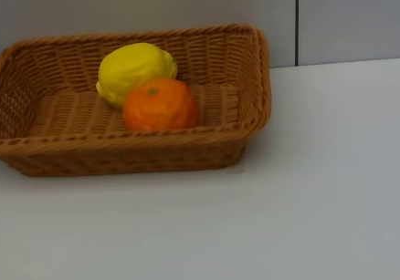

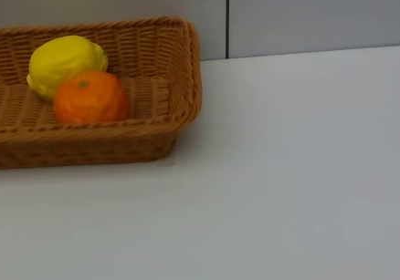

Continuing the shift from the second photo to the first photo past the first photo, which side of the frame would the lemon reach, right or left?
right

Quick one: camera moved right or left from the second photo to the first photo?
left

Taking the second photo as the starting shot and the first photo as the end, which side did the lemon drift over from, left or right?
left

